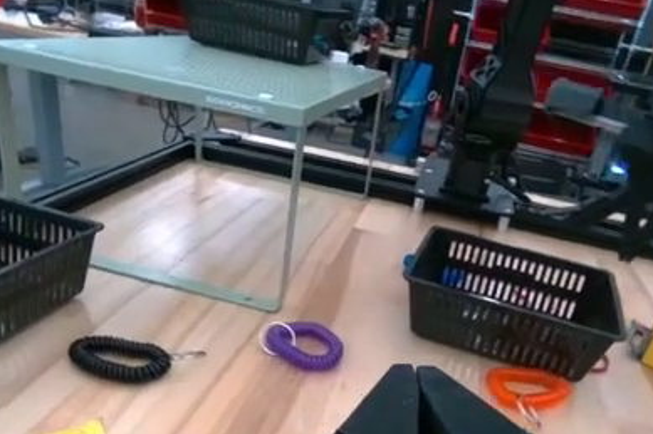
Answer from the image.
Operator: Shove the black coil at pixel (88,347) toward the purple coil at pixel (279,339): does it go right or left in this picture?
Robot: Right
Operator: After img = np.flipud(img), which side of the black coil at pixel (88,347) is the purple coil at pixel (279,339) on, left or right?
Robot: Right
